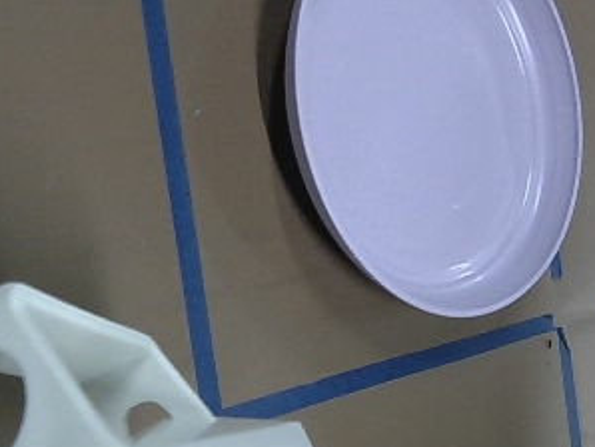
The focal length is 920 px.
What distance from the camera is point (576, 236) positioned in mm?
528

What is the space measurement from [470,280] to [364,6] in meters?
0.139

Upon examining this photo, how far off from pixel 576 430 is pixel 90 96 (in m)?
0.334

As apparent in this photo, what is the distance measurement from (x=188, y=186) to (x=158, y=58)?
4.9cm

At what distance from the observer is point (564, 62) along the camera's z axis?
497 millimetres

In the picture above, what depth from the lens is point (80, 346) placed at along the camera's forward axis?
0.791 feet

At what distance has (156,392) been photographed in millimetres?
254

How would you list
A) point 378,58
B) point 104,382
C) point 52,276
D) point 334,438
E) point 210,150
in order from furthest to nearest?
point 378,58, point 334,438, point 210,150, point 52,276, point 104,382

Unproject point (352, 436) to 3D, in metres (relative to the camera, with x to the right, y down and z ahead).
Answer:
(0.024, 0.094, 0.403)

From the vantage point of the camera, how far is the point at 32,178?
318mm

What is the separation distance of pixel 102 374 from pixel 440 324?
0.236 meters

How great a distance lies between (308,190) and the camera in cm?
37.5

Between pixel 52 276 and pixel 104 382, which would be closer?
pixel 104 382

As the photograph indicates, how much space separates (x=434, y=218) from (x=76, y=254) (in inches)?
7.32

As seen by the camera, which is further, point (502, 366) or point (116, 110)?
point (502, 366)

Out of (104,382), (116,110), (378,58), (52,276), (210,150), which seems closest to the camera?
(104,382)

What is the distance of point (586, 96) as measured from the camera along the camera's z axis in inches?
21.44

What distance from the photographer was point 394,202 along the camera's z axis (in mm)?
426

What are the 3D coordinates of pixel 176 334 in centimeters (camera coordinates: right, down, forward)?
(-4.6, 4.2, 34.9)

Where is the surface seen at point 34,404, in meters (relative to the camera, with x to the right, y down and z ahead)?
(-0.048, 0.033, 0.167)

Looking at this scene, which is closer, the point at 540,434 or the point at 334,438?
the point at 334,438

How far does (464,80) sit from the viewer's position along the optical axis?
0.468 m

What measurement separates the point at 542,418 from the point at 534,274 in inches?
3.54
